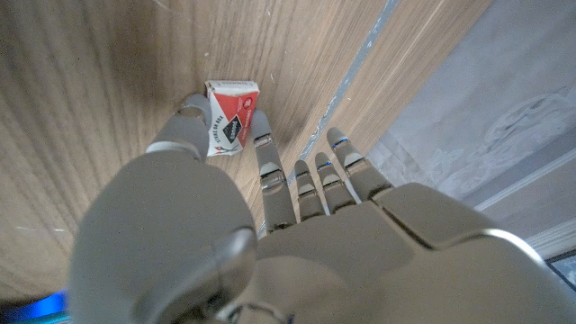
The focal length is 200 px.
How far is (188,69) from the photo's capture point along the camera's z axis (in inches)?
4.61

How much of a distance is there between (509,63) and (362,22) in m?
0.299

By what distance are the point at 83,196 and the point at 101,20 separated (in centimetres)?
10.4

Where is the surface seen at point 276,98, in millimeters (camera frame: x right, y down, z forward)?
(-6, -56, 176)

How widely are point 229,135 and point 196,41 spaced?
5.4cm

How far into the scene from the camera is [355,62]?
20.9 cm

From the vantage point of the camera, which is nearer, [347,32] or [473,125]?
[347,32]

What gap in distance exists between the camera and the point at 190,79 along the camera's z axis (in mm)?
122

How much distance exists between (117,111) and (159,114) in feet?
0.068

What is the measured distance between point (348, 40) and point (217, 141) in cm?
14.3

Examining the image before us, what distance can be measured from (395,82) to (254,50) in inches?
10.18

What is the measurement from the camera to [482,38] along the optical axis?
320mm

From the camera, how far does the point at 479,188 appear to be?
1.111 ft

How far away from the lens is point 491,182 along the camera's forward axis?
32.6 centimetres

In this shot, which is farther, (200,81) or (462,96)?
(462,96)

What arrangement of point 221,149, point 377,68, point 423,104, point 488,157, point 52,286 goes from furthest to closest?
point 423,104 → point 488,157 → point 377,68 → point 52,286 → point 221,149

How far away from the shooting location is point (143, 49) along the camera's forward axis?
98 millimetres

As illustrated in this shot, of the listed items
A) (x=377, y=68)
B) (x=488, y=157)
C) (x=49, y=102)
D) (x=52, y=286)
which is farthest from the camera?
(x=488, y=157)

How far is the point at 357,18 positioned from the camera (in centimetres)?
16.9

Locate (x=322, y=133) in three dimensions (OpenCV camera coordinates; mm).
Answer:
(53, -42, 275)

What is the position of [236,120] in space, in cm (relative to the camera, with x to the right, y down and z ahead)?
(-3.2, -3.0, 13.7)

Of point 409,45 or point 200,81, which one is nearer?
point 200,81

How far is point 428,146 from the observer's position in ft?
1.275
